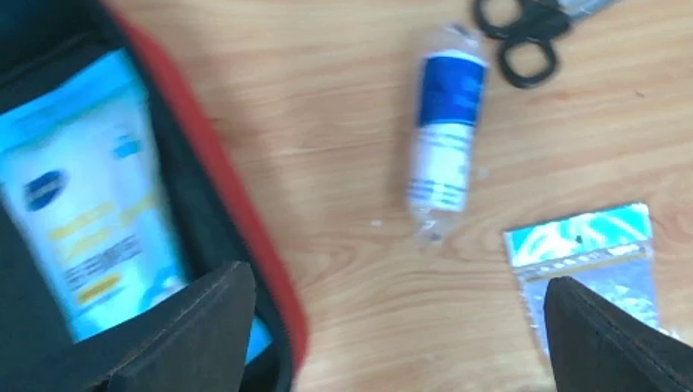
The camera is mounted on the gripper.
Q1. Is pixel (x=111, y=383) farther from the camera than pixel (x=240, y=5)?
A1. No

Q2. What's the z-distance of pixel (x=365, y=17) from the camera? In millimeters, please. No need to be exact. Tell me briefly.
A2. Maybe 357mm.

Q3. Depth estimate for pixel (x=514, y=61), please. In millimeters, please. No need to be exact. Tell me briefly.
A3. 353mm or so.

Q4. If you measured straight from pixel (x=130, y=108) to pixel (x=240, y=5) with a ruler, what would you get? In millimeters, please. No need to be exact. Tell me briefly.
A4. 85mm or so.

